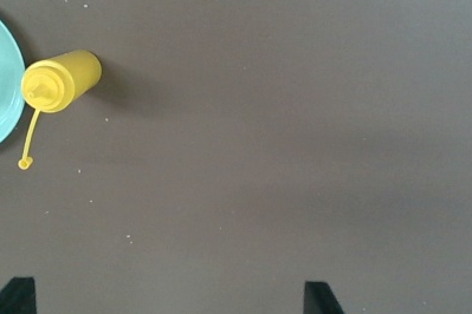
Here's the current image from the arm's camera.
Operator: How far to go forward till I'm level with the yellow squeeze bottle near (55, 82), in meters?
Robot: 0.24 m more.
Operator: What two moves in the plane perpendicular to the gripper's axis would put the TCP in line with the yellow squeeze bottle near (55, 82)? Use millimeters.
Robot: You'd move 116 mm left and 69 mm up.
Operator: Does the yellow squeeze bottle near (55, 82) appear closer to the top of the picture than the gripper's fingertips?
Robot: Yes.
